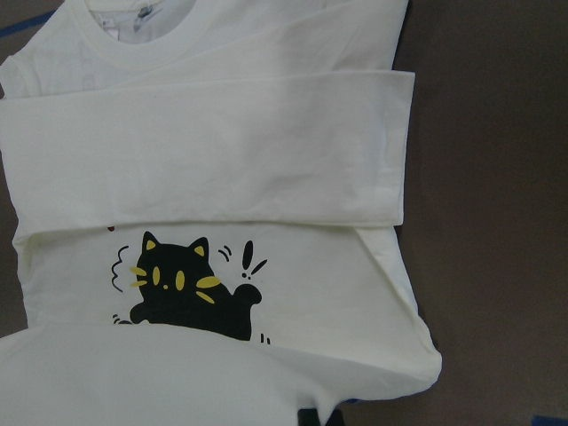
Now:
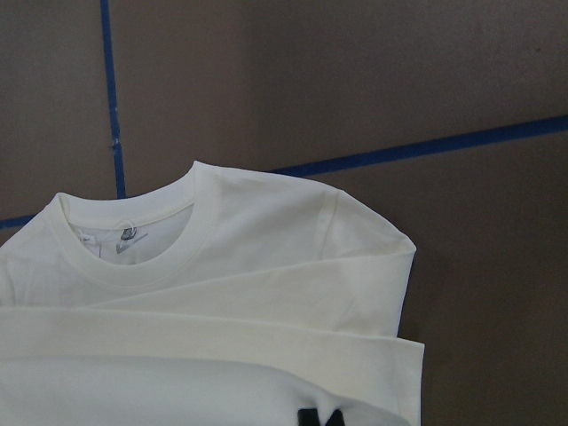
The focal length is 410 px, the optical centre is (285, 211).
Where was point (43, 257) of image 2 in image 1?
[66, 48]
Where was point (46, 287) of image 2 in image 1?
[70, 76]
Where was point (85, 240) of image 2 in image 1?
[105, 24]
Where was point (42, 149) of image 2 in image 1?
out of view
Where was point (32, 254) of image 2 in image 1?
[56, 46]
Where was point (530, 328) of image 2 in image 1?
[516, 48]
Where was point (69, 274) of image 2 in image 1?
[91, 60]
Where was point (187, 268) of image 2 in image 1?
[199, 37]
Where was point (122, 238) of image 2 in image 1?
[139, 15]
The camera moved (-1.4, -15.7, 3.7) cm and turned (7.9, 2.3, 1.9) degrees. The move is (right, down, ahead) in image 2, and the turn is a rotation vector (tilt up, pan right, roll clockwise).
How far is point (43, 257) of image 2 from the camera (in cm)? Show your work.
Match in image 1: (66, 48)
Lens distortion: small
With the camera's turn undone = (66, 48) rotated by (-7.9, -2.3, -1.9) degrees = (50, 115)
Shift in y = 115 - 257 = -142 px
Pixels from centre = 115 - 211 = -96 px
Depth = (focal length · move down - pixels from centre · move ahead) / shift = (410 · (-15.7) - (-96) · 3.7) / (-142) = (-6437 - (-355.2)) / (-142) = -6081.8 / (-142) = 42.8 cm
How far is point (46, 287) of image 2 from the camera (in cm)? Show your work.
Match in image 1: (70, 76)
Lens distortion: small
With the camera's turn undone = (70, 76) rotated by (-7.9, -2.3, -1.9) degrees = (53, 141)
Shift in y = 141 - 287 = -146 px
Pixels from centre = 141 - 211 = -70 px
Depth = (focal length · move down - pixels from centre · move ahead) / shift = (410 · (-15.7) - (-70) · 3.7) / (-146) = (-6437 - (-259)) / (-146) = -6178 / (-146) = 42.3 cm
